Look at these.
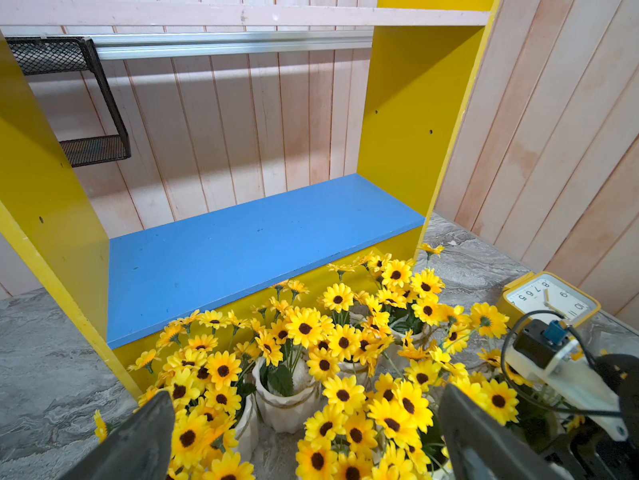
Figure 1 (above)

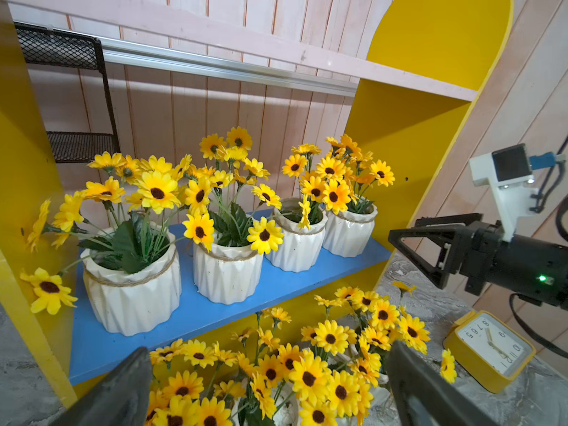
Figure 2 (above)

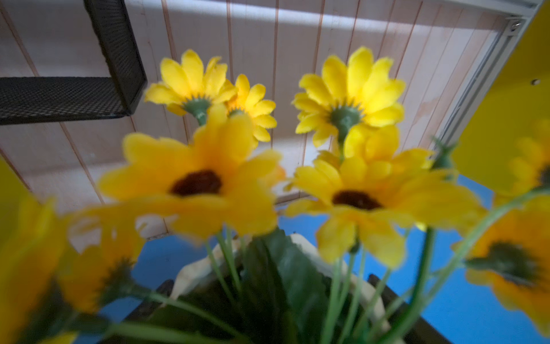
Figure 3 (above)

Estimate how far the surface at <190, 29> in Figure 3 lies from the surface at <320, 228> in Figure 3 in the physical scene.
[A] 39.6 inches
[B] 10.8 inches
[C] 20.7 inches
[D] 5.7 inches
B

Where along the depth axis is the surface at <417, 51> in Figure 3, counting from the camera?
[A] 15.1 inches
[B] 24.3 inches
A

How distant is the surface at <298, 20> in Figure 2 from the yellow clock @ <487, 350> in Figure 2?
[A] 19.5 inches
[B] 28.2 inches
B

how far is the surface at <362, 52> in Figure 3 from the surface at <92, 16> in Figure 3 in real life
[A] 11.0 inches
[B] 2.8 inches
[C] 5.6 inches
C

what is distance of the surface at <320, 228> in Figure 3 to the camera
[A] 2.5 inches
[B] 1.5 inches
A

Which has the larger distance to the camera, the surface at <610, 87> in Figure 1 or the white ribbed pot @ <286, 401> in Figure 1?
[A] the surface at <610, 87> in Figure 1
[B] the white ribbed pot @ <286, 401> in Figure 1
A

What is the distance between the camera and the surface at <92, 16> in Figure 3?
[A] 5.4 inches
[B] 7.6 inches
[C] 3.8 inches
C

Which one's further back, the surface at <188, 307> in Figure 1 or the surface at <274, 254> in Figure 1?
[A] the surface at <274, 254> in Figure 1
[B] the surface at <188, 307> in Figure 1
A

